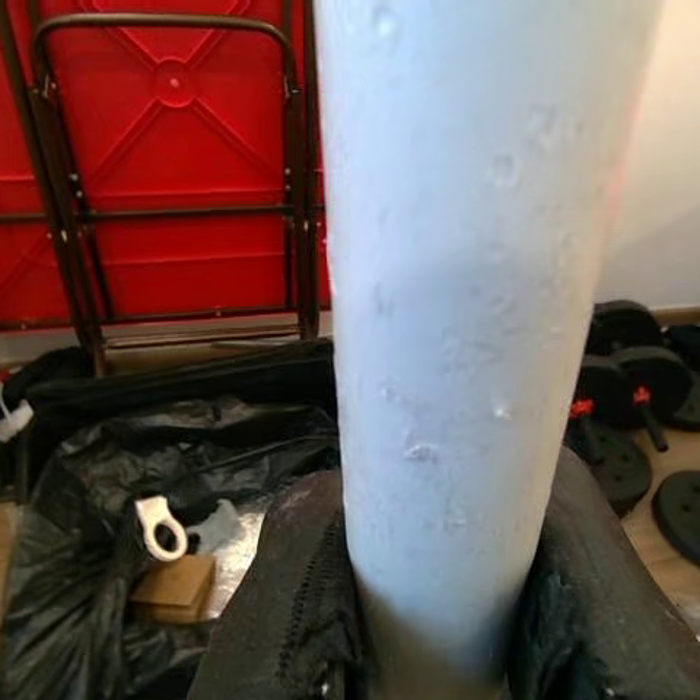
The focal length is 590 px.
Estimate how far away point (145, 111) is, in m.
0.838
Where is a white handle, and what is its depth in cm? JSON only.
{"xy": [153, 511], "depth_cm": 79.1}
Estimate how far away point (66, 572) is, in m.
0.666
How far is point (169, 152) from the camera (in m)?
0.880
